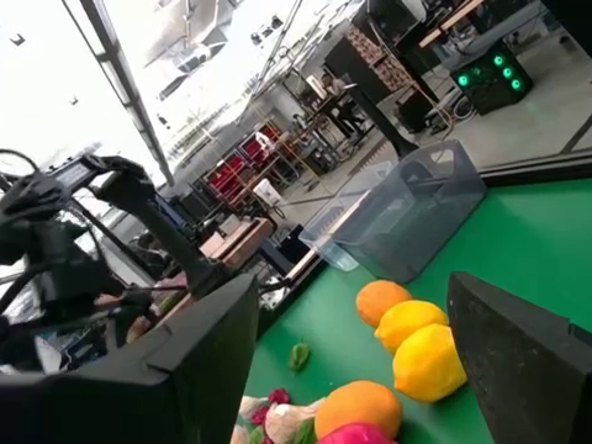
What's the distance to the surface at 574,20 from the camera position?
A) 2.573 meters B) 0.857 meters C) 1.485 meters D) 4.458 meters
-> A
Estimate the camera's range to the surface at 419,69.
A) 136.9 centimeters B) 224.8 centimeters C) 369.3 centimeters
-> C
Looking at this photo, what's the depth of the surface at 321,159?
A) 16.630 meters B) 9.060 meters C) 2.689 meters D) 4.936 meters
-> D
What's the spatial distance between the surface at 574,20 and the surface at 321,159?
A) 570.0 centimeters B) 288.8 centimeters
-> B
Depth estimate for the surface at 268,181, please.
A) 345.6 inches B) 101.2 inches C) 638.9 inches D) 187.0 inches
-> D
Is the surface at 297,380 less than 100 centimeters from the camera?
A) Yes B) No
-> A
